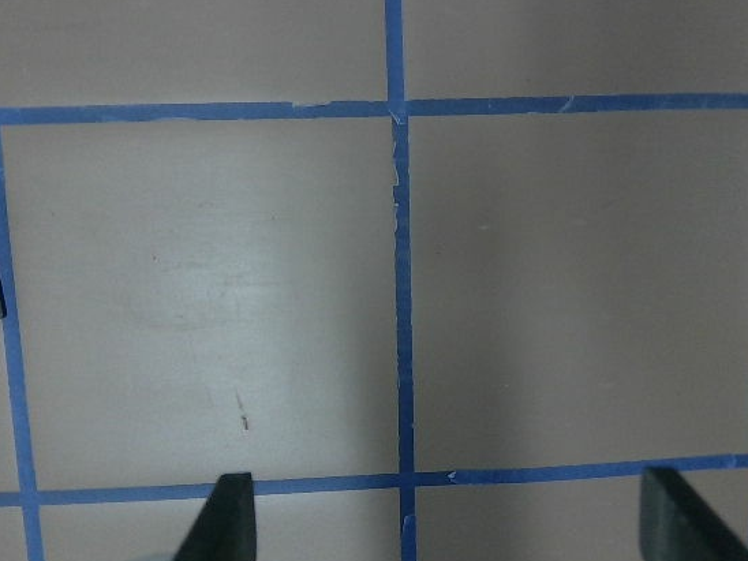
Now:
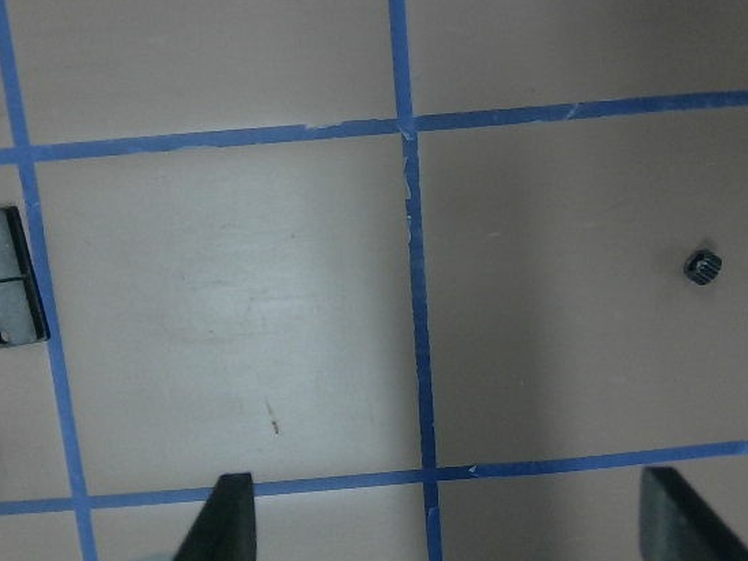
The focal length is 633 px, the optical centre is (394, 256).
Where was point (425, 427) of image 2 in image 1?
[402, 428]
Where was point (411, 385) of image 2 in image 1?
[390, 383]
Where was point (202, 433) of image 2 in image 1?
[165, 426]
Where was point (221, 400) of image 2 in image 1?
[188, 391]
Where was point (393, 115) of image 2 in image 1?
[384, 97]
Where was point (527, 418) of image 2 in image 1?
[510, 422]
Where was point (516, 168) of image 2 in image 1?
[509, 159]
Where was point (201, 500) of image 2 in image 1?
[159, 499]
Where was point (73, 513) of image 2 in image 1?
[20, 510]
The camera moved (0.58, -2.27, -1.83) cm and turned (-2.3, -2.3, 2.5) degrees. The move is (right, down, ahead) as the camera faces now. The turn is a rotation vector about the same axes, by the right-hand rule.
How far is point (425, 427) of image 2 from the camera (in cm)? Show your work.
In image 1: (402, 428)
Lens distortion: small
With the camera's turn undone = (402, 428) rotated by (2.3, 2.3, -2.5) degrees = (434, 400)
Parallax in y = 400 - 427 = -27 px
Pixels from centre = 400 - 256 = 144 px
Depth = (focal length * move down - pixels from centre * move ahead) / parallax = (633 * (-2.27) - 144 * (-1.83)) / (-27) = (-1436.91 - (-263.52)) / (-27) = -1173.39 / (-27) = 43.5 cm
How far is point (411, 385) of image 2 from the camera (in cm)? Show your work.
In image 1: (390, 383)
Lens distortion: small
With the camera's turn undone = (390, 383) rotated by (2.3, 2.3, -2.5) degrees = (420, 356)
Parallax in y = 356 - 385 = -29 px
Pixels from centre = 356 - 256 = 100 px
Depth = (focal length * move down - pixels from centre * move ahead) / parallax = (633 * (-2.27) - 100 * (-1.83)) / (-29) = (-1436.91 - (-183)) / (-29) = -1253.91 / (-29) = 43.2 cm
